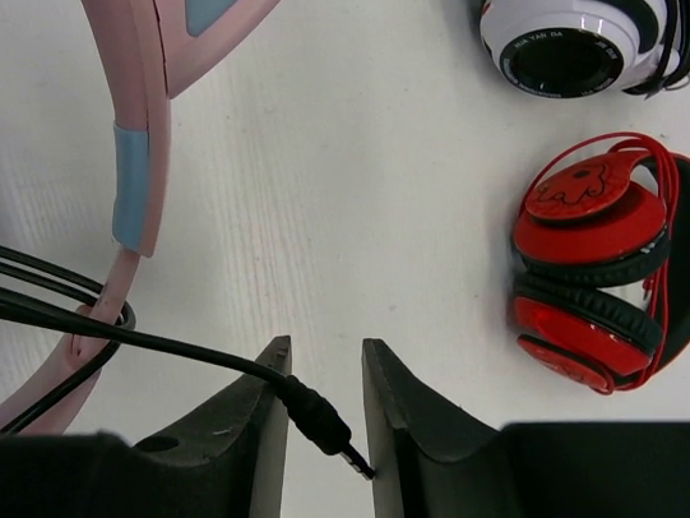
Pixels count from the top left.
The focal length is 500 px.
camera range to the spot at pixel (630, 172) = 30 centimeters.
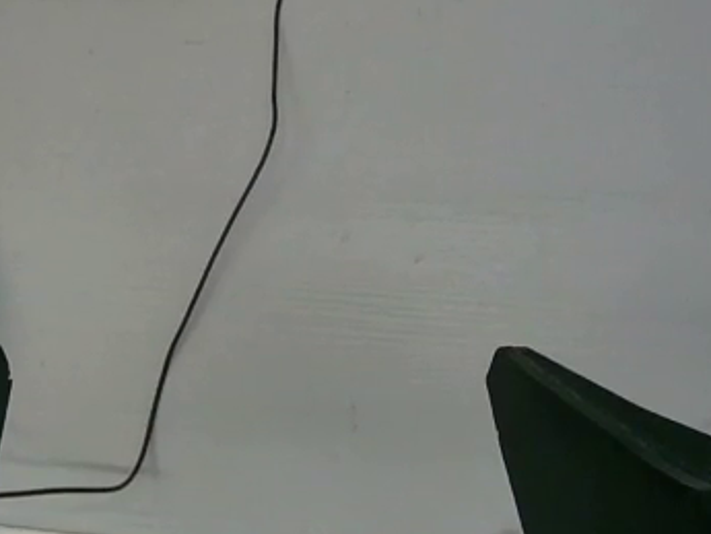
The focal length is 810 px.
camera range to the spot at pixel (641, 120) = 42 centimeters.
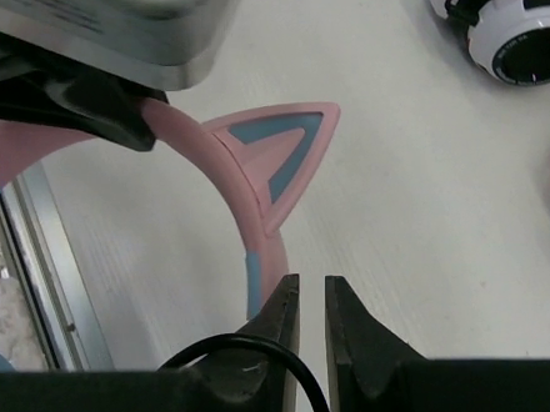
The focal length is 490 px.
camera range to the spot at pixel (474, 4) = 34 centimeters.
